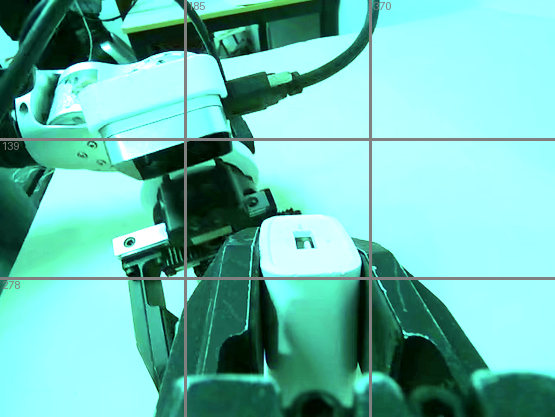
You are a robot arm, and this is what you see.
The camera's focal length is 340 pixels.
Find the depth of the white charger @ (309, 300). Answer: 69 mm.
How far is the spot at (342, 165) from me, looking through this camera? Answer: 306 mm.
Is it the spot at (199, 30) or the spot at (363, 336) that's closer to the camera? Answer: The spot at (363, 336).
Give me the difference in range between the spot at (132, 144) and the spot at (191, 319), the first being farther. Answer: 50 mm.
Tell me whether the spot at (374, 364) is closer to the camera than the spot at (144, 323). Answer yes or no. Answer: Yes.
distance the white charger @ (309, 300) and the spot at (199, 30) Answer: 160 mm.
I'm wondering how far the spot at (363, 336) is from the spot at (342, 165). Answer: 247 mm.
